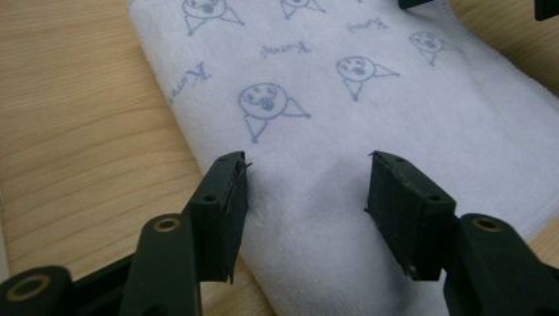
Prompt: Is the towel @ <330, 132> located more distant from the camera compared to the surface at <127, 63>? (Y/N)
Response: N

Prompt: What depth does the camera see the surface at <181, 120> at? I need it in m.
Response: ~0.11 m

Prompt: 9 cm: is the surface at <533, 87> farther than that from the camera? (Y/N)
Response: Y

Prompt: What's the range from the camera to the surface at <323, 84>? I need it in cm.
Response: ~12 cm

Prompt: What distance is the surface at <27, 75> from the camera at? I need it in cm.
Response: ~14 cm

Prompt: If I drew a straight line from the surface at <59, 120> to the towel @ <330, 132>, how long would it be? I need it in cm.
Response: ~13 cm

